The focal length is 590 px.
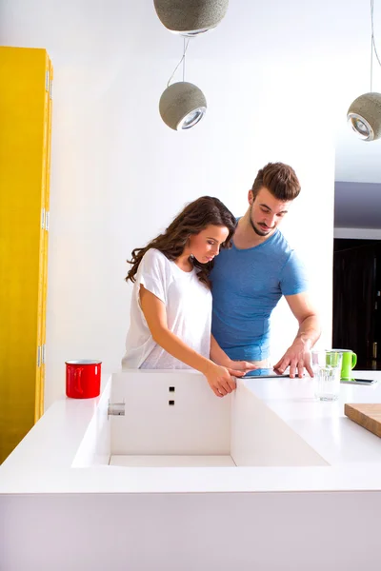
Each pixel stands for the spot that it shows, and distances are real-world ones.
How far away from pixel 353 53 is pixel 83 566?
10.9ft

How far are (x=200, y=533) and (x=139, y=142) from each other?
333cm

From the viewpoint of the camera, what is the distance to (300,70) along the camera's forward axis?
386cm

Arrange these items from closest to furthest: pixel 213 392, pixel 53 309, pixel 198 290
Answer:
pixel 213 392 < pixel 198 290 < pixel 53 309

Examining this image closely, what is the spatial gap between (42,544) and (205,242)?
1.39 meters

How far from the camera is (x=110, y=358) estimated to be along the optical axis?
3.80 m

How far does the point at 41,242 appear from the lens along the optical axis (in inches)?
127

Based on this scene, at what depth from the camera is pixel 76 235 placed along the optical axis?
12.5ft

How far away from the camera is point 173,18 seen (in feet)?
4.05

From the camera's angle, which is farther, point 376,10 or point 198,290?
point 376,10

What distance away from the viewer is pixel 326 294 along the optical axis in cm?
407

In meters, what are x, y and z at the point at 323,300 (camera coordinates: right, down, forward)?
(0.92, 0.10, 4.07)

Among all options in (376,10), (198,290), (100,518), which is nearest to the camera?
(100,518)

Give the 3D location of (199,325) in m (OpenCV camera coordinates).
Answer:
(0.03, 0.14, 2.06)

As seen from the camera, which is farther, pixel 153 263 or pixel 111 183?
pixel 111 183

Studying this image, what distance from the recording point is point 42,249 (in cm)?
326

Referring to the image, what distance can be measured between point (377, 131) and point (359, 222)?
8660 mm

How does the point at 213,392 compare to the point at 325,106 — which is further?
the point at 325,106

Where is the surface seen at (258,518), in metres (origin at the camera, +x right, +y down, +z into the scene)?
(0.09, 0.31, 0.79)

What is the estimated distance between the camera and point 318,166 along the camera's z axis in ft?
13.3

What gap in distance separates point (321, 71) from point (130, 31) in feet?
4.14

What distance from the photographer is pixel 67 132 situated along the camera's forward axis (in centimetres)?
380

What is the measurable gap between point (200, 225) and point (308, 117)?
2289 millimetres
